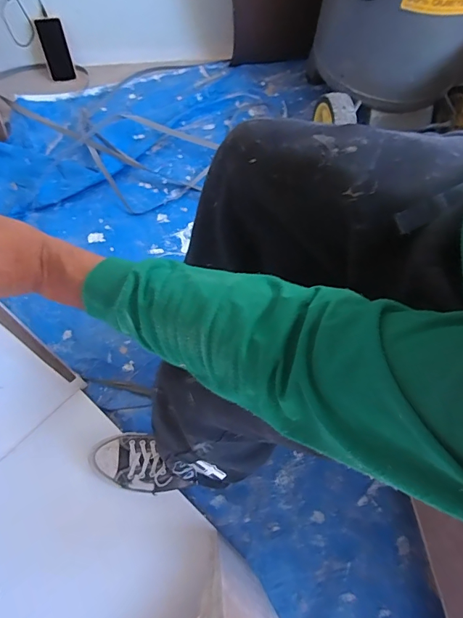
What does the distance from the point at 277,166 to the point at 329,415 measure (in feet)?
1.088

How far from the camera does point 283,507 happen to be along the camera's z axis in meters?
0.792

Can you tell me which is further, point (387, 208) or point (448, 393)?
point (387, 208)

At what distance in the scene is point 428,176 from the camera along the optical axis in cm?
45.3

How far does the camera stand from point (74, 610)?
691 mm

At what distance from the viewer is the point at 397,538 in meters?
0.797

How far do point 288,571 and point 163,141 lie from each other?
108.8 centimetres

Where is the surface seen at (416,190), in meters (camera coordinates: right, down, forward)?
(0.203, -0.129, 0.450)

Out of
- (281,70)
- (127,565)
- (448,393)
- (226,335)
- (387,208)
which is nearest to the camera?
(448,393)

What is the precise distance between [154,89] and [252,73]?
31.2 centimetres

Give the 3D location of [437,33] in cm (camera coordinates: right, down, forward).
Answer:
(44.3, -58.9, 88.9)

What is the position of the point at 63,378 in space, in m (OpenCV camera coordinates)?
(-0.308, 0.128, 0.756)

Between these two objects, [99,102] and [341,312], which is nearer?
[341,312]

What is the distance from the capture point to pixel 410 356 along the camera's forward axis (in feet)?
0.689

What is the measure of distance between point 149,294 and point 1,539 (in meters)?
0.686

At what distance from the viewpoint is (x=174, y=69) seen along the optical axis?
50.86 inches

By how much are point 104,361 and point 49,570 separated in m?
0.390

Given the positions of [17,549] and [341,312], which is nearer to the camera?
[341,312]

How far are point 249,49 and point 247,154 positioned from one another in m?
0.887

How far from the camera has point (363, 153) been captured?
1.521ft

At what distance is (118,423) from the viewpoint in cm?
84.8

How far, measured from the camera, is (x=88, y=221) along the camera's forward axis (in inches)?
41.98

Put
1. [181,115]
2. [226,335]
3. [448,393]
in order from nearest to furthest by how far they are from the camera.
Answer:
[448,393] < [226,335] < [181,115]
